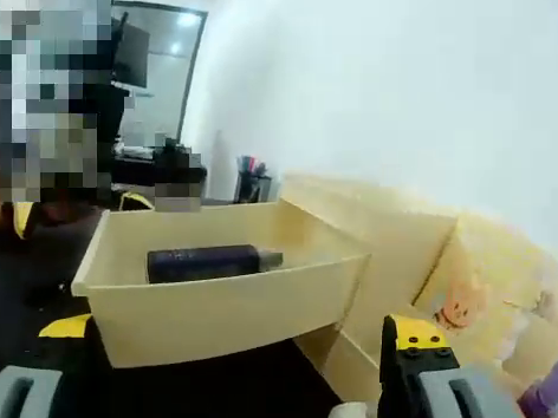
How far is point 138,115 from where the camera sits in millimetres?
2047

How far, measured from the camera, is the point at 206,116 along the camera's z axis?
1459mm

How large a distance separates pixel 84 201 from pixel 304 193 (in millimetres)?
238

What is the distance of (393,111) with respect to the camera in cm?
36.8

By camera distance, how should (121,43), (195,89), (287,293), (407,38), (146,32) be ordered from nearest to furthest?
(287,293), (407,38), (121,43), (146,32), (195,89)

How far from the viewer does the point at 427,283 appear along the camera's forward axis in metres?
0.219

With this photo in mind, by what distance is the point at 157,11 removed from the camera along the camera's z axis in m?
1.735

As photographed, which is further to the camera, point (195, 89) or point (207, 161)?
point (195, 89)

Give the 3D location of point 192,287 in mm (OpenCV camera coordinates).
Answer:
(-37, 34, 99)

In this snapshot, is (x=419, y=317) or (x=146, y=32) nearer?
(x=419, y=317)

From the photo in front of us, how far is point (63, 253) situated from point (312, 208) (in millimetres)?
318

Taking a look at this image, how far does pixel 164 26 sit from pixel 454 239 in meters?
2.819

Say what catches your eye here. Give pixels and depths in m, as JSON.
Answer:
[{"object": "dark bottle", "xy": [206, 263], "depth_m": 0.175}, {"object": "open drawer", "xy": [224, 306], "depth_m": 0.111}]

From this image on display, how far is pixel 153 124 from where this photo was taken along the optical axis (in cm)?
214.2

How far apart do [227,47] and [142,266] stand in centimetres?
140.9

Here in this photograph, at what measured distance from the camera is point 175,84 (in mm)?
2108

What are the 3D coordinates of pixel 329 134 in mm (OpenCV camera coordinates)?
(109, -157, 507)

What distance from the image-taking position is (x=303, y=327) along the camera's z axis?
148mm
